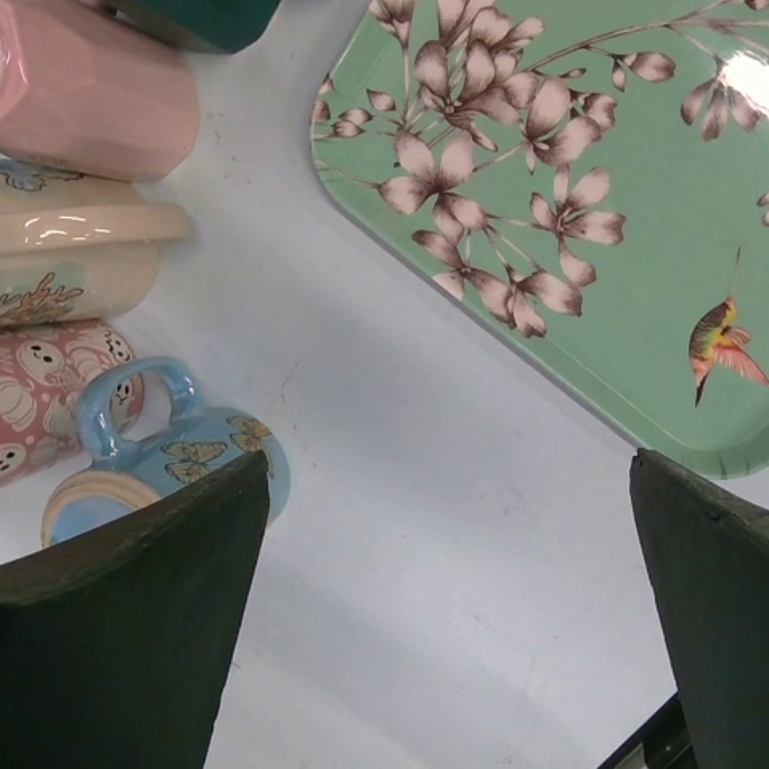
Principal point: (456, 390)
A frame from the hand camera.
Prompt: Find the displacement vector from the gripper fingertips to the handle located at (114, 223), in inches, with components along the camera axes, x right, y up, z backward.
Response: (-6.5, 3.9, -6.0)

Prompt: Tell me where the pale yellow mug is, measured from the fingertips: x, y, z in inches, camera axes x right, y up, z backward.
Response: (-7.4, 3.3, -5.3)

